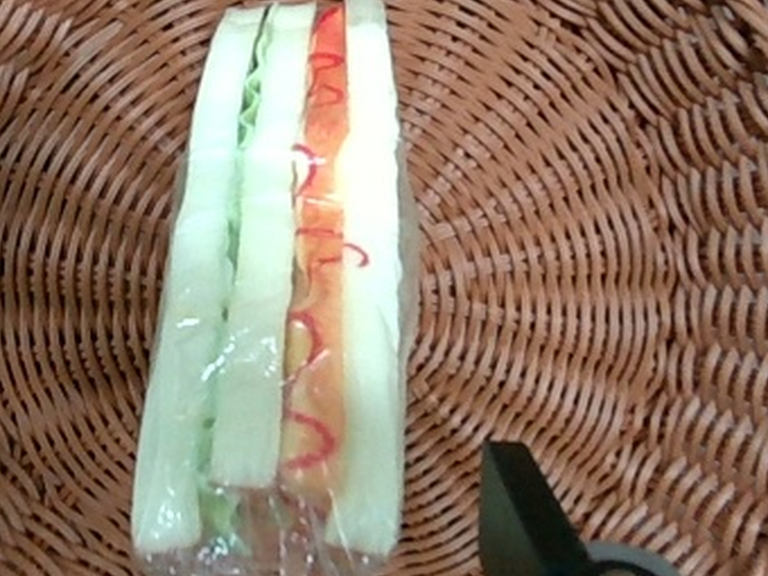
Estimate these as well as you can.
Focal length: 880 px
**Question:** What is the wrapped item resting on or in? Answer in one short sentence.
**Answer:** The wrapped sandwich is lying in a brown wicker basket.

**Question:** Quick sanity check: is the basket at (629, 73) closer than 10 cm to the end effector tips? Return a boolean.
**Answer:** false

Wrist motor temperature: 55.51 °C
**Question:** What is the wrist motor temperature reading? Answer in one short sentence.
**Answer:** The wrist motor temperature is 55.51 °C.

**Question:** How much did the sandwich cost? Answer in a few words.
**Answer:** Can't tell from the photo.

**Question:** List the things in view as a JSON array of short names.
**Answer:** ["wrapped sandwich", "wicker basket", "black gripper finger"]

